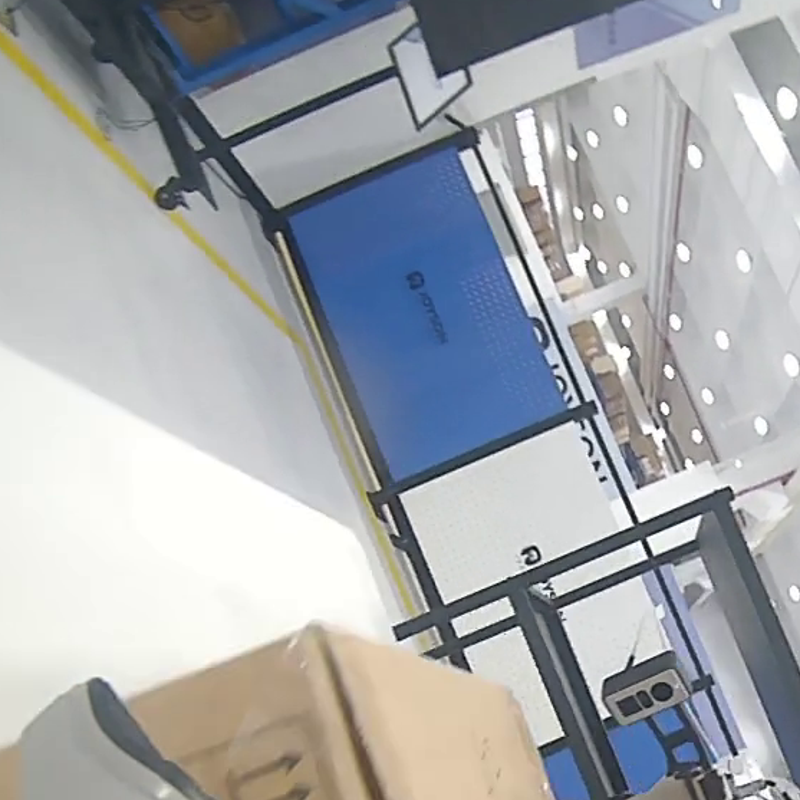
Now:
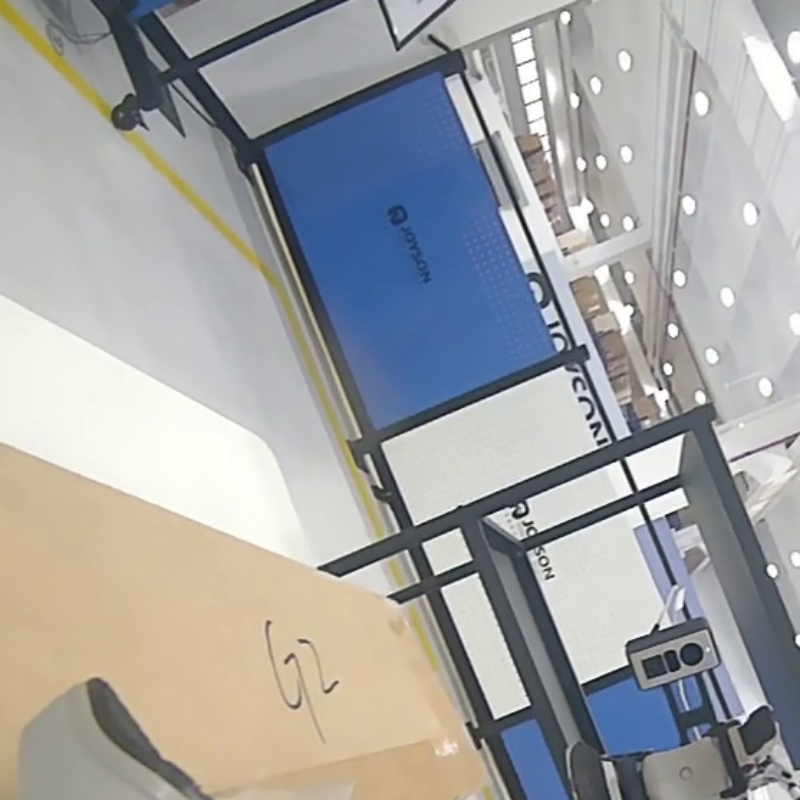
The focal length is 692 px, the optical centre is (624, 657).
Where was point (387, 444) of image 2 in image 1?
[404, 495]
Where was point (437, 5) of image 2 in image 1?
[455, 89]
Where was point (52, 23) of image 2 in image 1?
[100, 111]
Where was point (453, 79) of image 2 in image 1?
[466, 152]
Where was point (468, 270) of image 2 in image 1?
[483, 330]
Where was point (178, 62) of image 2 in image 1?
[212, 142]
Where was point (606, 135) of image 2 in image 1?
[603, 186]
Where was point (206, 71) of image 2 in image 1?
[237, 149]
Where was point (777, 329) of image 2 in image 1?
[771, 370]
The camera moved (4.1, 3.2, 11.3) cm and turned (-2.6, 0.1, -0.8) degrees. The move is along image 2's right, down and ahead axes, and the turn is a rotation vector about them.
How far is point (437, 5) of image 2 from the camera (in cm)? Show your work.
In image 1: (455, 89)
Lens distortion: too large to triangulate
Depth: about 238.7 cm
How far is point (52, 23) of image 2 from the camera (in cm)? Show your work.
In image 1: (100, 111)
Lens distortion: too large to triangulate
Depth: about 176.0 cm
